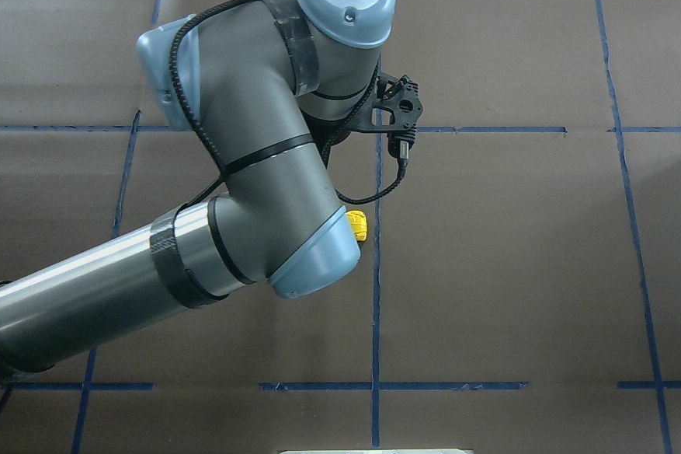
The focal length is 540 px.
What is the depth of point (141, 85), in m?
0.927
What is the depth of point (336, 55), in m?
0.425
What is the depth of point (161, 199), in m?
0.852
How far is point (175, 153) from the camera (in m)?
0.882
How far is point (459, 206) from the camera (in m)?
0.853
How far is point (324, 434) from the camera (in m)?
0.735
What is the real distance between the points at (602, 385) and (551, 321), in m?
0.107
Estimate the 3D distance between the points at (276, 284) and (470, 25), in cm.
71.8
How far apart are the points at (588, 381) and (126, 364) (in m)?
0.650
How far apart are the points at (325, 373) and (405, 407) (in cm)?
12.0
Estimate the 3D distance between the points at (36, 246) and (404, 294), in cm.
56.1
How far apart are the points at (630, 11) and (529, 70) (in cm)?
23.0
